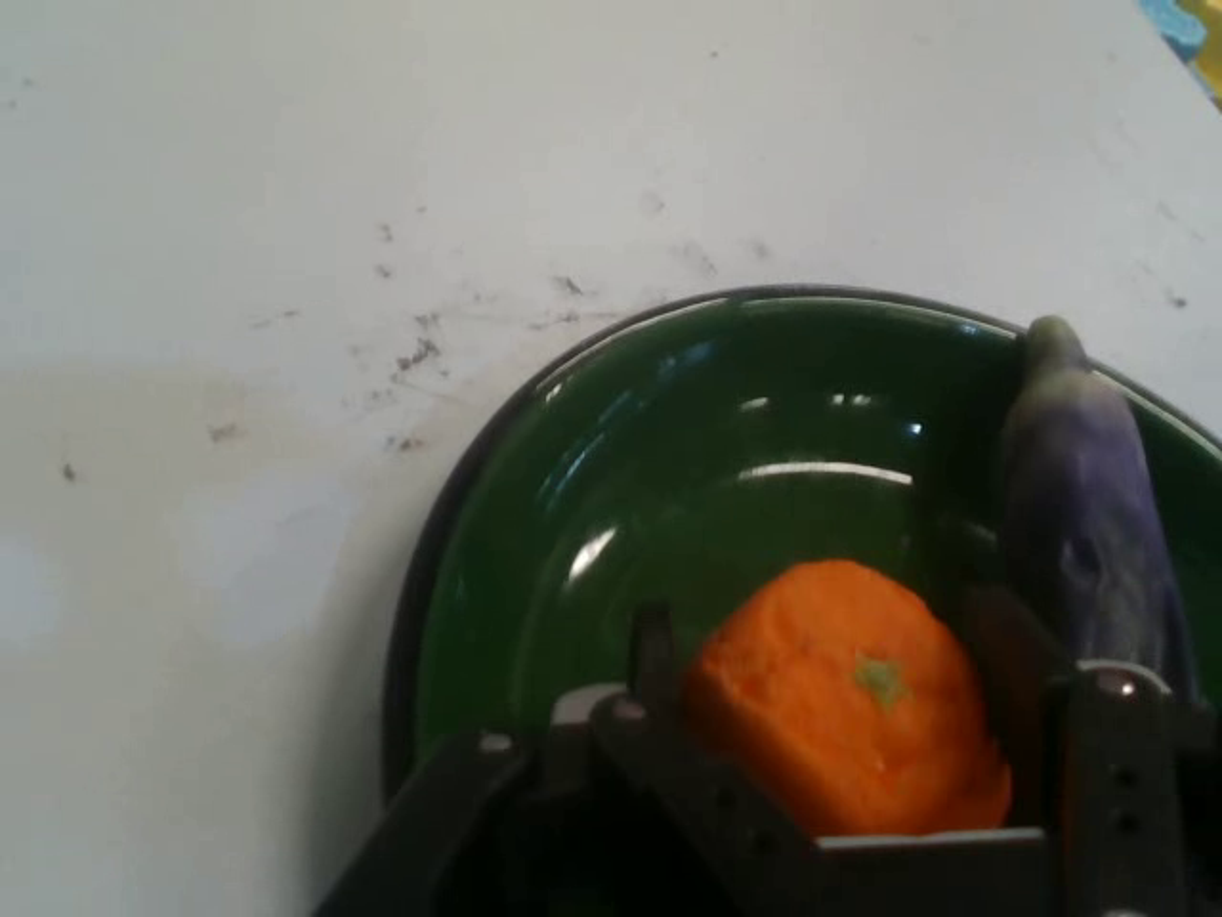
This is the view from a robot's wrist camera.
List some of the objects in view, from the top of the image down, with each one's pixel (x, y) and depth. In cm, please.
1. green bowl: [688, 453], 26.0 cm
2. purple eggplant: [1081, 539], 23.2 cm

